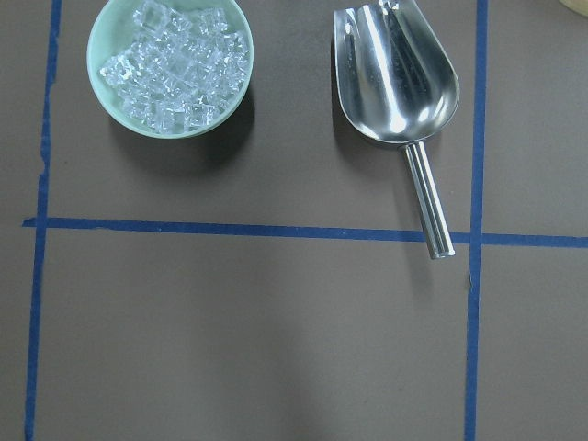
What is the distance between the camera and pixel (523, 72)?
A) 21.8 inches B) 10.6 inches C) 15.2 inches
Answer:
C)
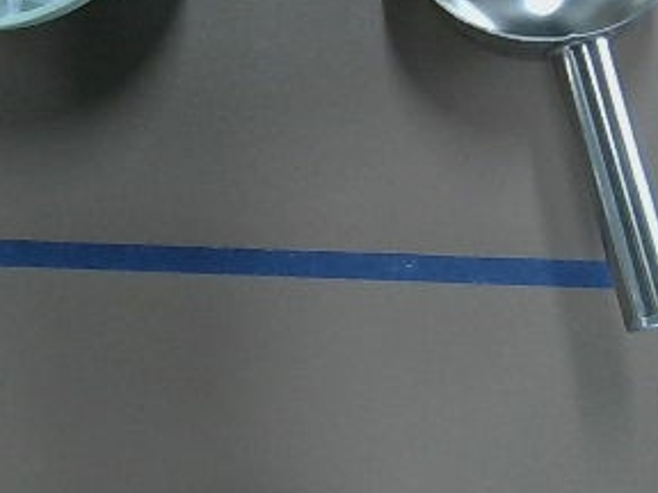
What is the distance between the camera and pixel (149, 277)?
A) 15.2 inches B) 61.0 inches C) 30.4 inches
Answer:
A)
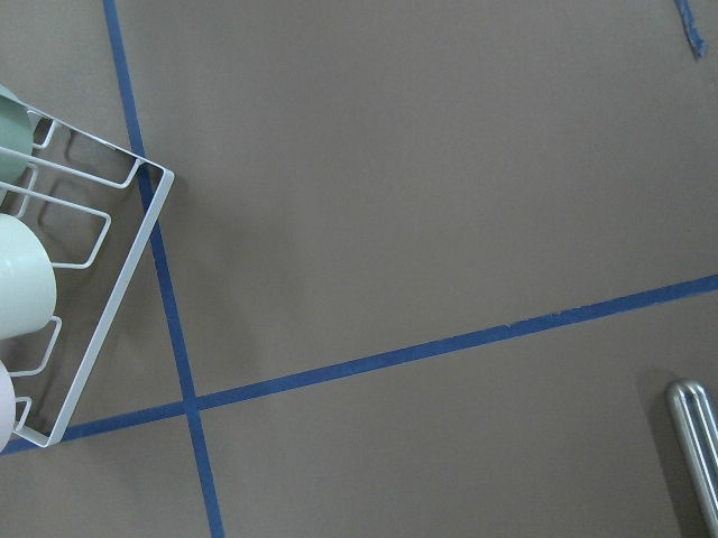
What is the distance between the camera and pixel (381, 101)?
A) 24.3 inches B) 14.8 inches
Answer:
B)
